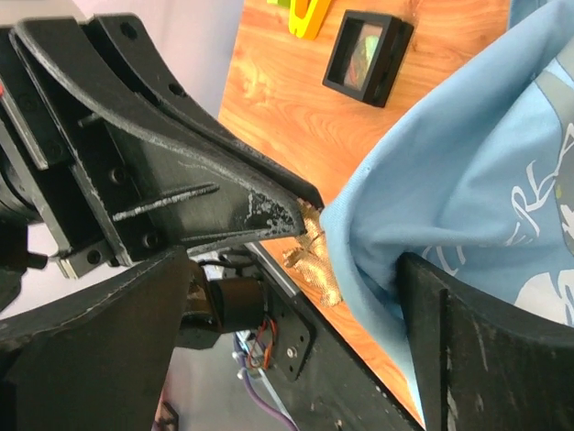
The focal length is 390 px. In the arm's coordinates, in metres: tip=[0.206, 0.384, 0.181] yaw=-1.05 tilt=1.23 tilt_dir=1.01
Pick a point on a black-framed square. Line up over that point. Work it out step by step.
Black-framed square: pixel (375, 34)
Spot straight below the gripper: (296, 256)
Error right in the image ≈ -0.087 m, after correcting for the viewing angle (in raw pixels, the point is right of the landing spot)
Error up in the image ≈ 0.179 m
Image right, in the arm's axes = (cos(yaw), sin(yaw)) = (cos(-1.05), sin(-1.05)) = (0.498, -0.867)
Image up, in the arm's axes = (-sin(yaw), cos(yaw)) = (0.867, 0.498)
Move = error right · image right + error up · image up = -0.087 · (0.498, -0.867) + 0.179 · (0.867, 0.498) = (0.112, 0.165) m
Goal = tip + move = (0.206, 0.384) + (0.112, 0.165) = (0.318, 0.549) m
Distance to move = √(0.112² + 0.165²) = 0.199 m
Already lined up (within 0.02 m)? 0.199 ≥ 0.02, so no
